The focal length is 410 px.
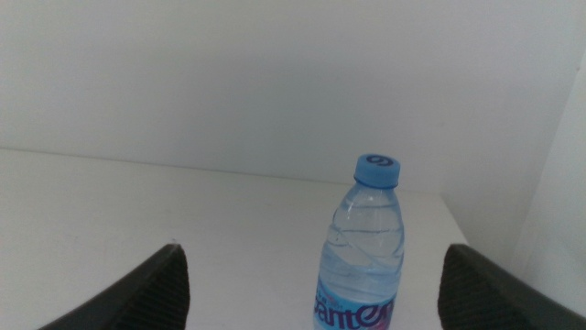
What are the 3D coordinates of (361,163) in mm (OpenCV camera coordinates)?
(49, 0, 296)

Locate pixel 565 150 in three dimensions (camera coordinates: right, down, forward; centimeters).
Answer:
(37.3, -1.8, 57.1)

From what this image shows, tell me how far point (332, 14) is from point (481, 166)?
0.320 m

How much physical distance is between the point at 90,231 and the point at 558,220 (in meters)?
0.598

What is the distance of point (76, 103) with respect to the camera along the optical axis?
2.088 ft

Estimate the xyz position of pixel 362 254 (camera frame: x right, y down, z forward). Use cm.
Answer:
(5.1, 6.7, 30.7)

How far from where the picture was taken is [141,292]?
3.47 inches

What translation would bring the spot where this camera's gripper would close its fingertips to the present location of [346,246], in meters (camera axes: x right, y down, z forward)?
(0.033, 0.030, 0.192)

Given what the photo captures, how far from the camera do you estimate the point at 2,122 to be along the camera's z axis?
0.656 m

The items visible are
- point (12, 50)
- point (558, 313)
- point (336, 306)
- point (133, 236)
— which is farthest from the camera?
point (12, 50)

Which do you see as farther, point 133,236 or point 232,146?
point 232,146

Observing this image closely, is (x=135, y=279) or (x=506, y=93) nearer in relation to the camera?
(x=135, y=279)

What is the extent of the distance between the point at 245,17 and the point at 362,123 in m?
0.225

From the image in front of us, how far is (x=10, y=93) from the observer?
63.6cm

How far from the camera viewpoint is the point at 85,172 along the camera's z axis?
610mm

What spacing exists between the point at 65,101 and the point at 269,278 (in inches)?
17.30

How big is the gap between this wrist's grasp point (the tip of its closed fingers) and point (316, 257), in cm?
36.1

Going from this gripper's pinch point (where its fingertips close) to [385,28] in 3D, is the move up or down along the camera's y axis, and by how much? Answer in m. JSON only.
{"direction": "up", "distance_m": 0.215}

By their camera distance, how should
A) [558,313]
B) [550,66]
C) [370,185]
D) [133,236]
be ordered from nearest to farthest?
[558,313]
[370,185]
[133,236]
[550,66]

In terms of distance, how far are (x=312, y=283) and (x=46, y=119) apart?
0.500 meters

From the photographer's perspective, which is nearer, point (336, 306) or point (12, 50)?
point (336, 306)

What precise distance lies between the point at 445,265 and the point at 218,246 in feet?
1.262

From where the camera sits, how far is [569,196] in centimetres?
54.7

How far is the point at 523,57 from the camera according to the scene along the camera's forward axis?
567 millimetres

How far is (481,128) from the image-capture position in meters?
0.611

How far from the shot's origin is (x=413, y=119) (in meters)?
0.614

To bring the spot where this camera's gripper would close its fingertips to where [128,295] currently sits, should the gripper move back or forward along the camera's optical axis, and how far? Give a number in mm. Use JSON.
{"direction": "back", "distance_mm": 33}
